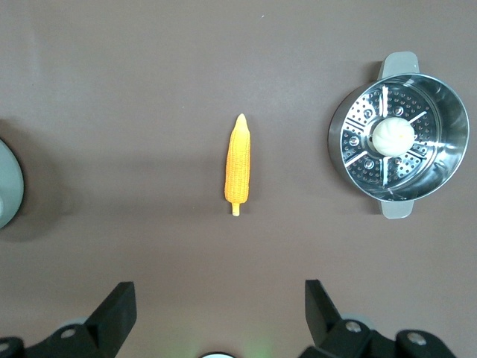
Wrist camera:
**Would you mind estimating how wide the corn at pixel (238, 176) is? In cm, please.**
My estimate is 5.0 cm.

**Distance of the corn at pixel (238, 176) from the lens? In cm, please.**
Depth: 58.1 cm.

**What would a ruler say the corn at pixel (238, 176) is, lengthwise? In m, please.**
0.212 m.

